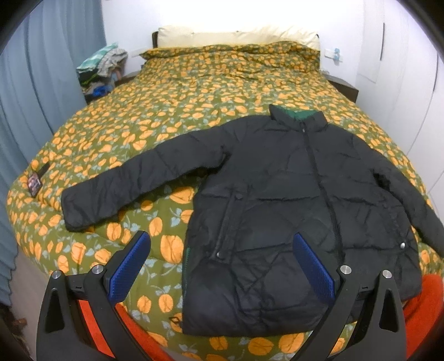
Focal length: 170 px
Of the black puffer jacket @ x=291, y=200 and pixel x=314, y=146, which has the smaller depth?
That's the black puffer jacket @ x=291, y=200.
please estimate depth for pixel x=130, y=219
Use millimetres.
I'd say 310 mm.
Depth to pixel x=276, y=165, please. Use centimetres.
37.7 cm, roughly.
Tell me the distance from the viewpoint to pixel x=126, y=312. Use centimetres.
Roughly 18.9 cm.
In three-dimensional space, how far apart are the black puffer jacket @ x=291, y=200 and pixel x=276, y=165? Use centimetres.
It's about 10.6 cm.
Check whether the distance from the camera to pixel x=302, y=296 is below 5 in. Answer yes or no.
no
